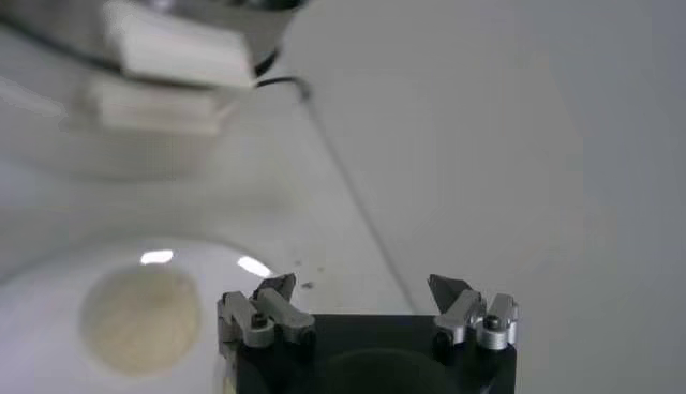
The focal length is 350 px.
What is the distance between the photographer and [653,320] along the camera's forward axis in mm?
311

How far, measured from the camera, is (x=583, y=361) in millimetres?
355

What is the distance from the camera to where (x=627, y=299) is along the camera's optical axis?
0.324 metres

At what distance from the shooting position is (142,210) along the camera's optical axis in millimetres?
292

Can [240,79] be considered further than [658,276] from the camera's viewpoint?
No

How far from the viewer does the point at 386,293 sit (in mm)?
440

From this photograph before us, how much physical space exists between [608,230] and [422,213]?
22.2 centimetres

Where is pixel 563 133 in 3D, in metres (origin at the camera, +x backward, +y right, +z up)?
(-0.360, 0.223, 0.067)

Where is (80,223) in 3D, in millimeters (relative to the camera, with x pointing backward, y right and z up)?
(-265, -203, -19)

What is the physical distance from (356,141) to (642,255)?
35.7cm

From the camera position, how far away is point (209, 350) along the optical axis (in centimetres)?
29.8

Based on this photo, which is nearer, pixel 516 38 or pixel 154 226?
pixel 154 226

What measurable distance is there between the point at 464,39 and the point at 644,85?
0.202 metres

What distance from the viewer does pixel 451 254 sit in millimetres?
469

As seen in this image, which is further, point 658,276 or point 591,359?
point 591,359

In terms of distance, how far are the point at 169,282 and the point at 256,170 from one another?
0.512 ft

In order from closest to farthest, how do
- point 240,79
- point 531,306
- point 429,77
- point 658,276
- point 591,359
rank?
point 240,79, point 658,276, point 591,359, point 531,306, point 429,77

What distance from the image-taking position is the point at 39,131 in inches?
11.72

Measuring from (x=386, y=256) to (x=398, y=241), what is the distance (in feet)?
0.119

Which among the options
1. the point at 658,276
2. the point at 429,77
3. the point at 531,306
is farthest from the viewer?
the point at 429,77

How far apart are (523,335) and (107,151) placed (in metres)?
0.475

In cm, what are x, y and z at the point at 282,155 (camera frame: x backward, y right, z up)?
(-43.6, -8.0, 5.3)

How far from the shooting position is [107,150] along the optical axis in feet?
1.056
